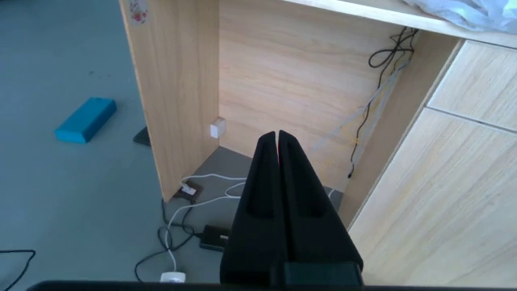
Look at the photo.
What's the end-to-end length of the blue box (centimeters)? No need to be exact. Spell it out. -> Thirty-three centimetres
